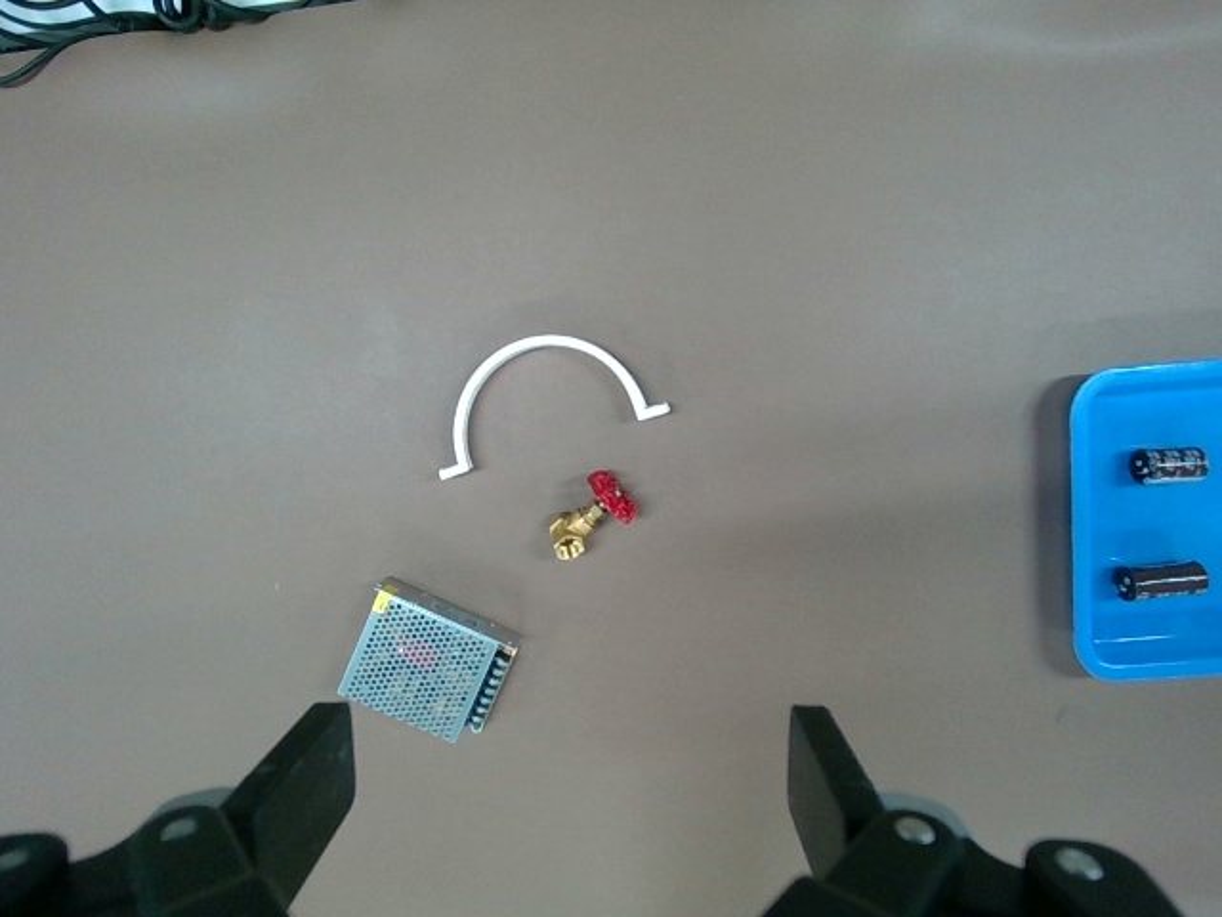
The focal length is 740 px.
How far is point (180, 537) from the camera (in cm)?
64.9
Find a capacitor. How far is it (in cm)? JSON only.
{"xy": [1159, 581], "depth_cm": 61.5}
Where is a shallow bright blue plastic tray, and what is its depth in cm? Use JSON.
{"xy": [1131, 409], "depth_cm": 62.9}
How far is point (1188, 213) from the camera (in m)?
0.615
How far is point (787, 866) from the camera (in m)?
0.674
